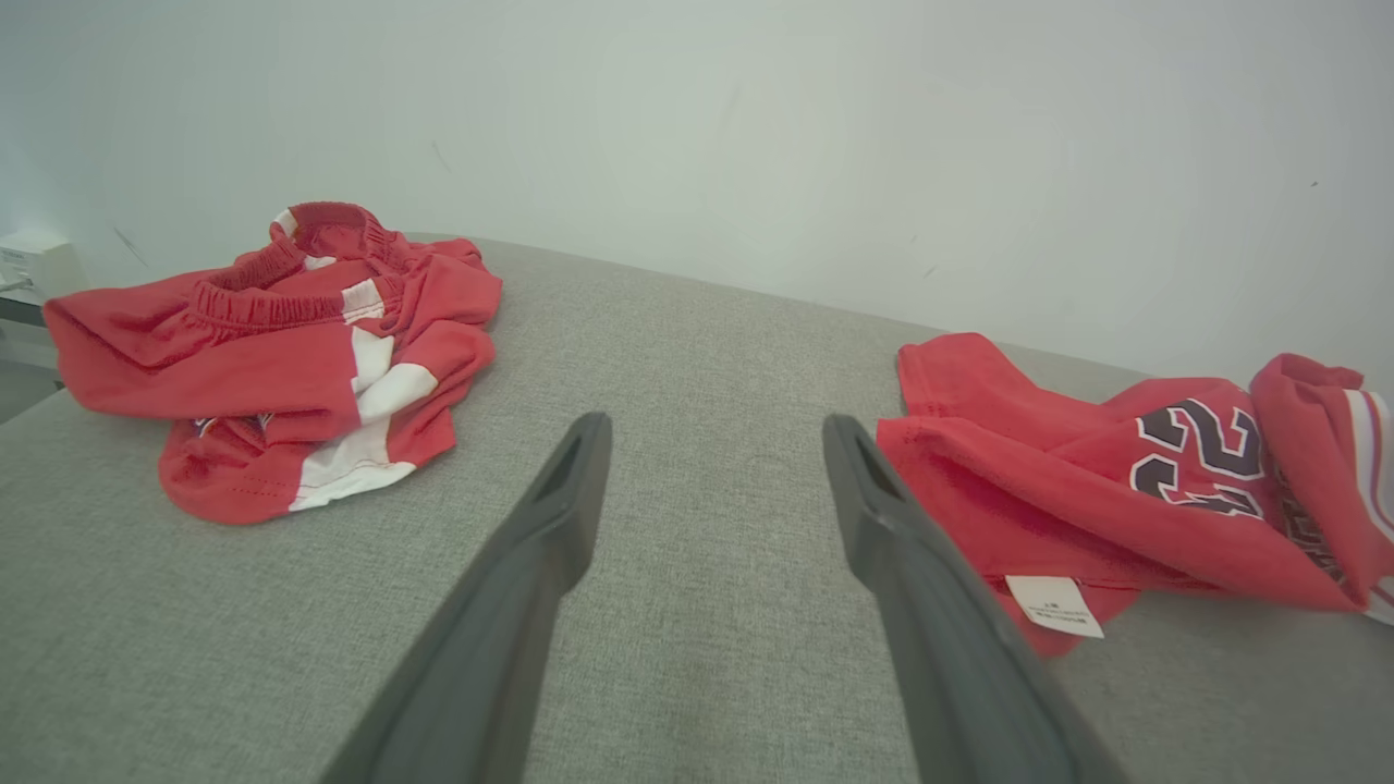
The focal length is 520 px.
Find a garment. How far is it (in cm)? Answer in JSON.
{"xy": [307, 352], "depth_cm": 23.8}
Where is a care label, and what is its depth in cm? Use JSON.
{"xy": [1048, 597], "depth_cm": 20.3}
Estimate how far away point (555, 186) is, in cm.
59.3
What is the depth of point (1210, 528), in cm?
20.1
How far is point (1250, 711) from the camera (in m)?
0.195
